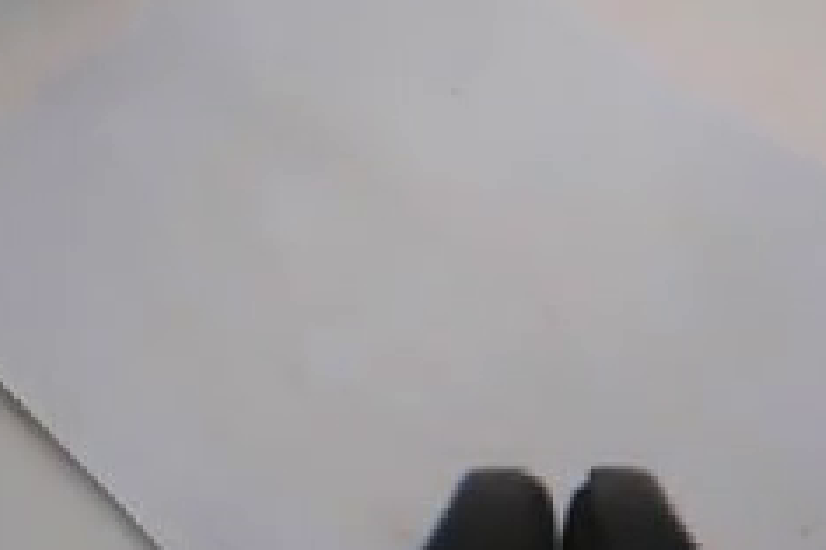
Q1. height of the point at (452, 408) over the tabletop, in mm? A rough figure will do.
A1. It's 0 mm up.

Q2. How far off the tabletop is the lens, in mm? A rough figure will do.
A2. It's 470 mm up.

